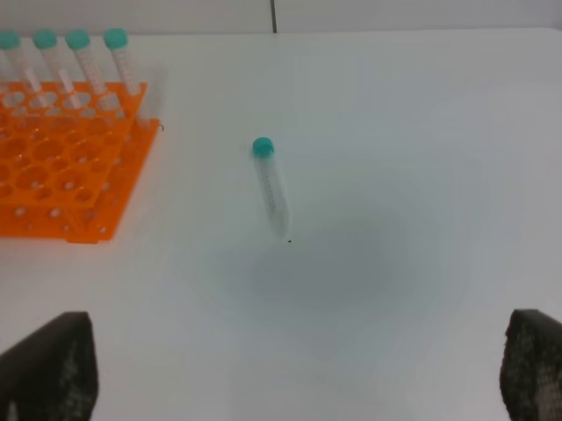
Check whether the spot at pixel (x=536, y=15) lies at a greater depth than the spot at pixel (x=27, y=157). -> Yep.
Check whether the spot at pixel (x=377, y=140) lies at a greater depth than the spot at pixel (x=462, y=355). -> Yep.
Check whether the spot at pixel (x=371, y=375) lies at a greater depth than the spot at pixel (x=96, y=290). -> Nope.
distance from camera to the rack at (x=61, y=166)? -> 0.502 m.
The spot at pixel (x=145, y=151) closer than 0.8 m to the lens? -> Yep.
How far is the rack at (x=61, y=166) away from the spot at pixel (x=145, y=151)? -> 0.094 m.
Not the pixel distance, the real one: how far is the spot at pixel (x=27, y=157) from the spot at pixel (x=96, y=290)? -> 0.156 m.
